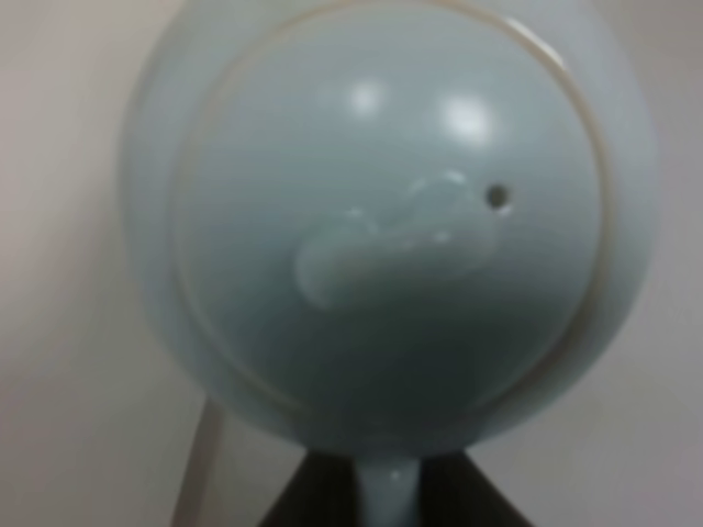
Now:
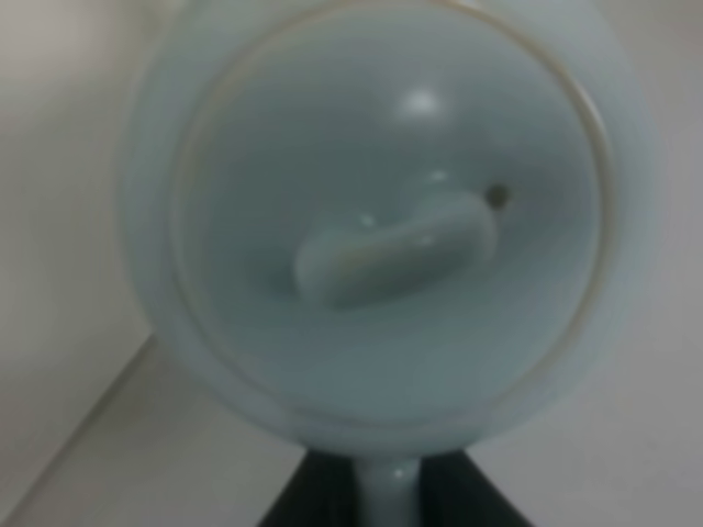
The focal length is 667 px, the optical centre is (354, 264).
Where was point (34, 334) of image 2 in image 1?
[105, 407]
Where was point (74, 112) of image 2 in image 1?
[39, 200]
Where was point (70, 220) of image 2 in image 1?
[86, 295]
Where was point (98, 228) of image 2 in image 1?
[117, 293]
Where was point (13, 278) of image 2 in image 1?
[59, 366]
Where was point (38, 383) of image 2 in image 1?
[132, 449]
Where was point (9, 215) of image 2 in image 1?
[26, 314]
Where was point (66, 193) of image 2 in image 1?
[70, 274]
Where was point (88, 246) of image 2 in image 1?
[115, 312]
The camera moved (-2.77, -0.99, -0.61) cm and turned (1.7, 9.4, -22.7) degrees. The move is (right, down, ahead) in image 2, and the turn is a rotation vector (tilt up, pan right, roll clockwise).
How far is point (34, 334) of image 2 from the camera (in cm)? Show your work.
In image 1: (105, 407)
Lens distortion: small
Corrected for the turn = (105, 407) rotated by (-1.7, -9.4, 22.7) degrees = (-73, 301)
Shift in x = -73 − 34 = -107 px
Pixels from centre = -73 − 354 = -427 px
Depth = (focal length × move right − pixels from centre × move ahead) ÷ shift = (667 × (-2.77) − (-427) × (-0.61)) ÷ (-107) = (-1847.59 − 260.47) ÷ (-107) = -2108.06 ÷ (-107) = 19.7 cm
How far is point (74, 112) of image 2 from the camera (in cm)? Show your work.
In image 1: (39, 200)
Lens distortion: small
Corrected for the turn = (39, 200) rotated by (-1.7, -9.4, 22.7) degrees = (-50, 65)
Shift in x = -50 − 74 = -124 px
Pixels from centre = -50 − 354 = -404 px
Depth = (focal length × move right − pixels from centre × move ahead) ÷ shift = (667 × (-2.77) − (-404) × (-0.61)) ÷ (-124) = (-1847.59 − 246.44) ÷ (-124) = -2094.03 ÷ (-124) = 16.9 cm
